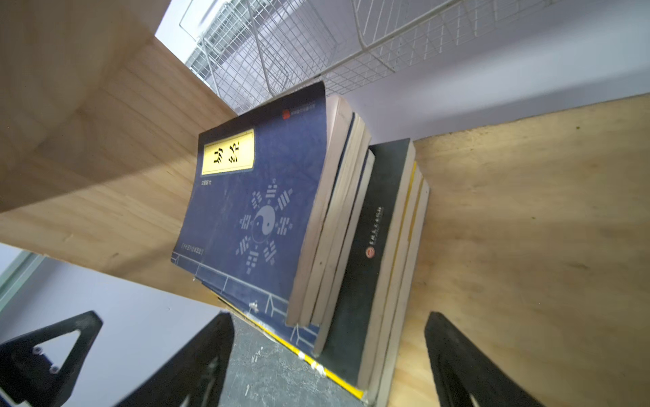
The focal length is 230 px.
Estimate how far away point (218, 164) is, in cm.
21.6
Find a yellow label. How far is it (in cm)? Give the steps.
Location: (229, 154)
Edge pixels: (225, 138), (230, 171)
Apparent size = √((230 − 225)² + (171 − 138)²) = 33 px
True size ≈ 3.2 cm
Depth = focal length × true size / apparent size = 230 × 3.2 / 33 = 22.3 cm
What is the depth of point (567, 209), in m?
0.13
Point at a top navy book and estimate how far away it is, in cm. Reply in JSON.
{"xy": [260, 157], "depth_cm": 17.6}
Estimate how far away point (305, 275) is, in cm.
12.2
